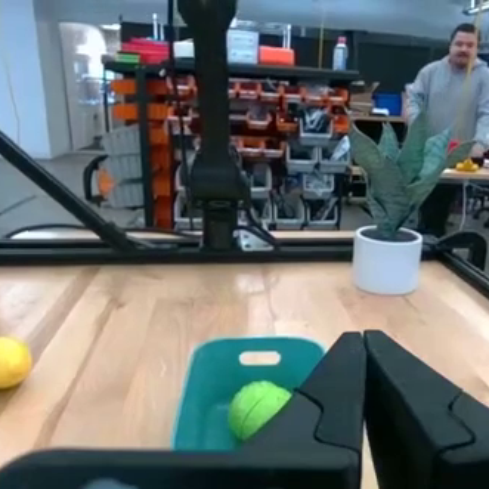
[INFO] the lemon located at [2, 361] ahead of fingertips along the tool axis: 24 cm
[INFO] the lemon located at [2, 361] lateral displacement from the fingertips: 27 cm left
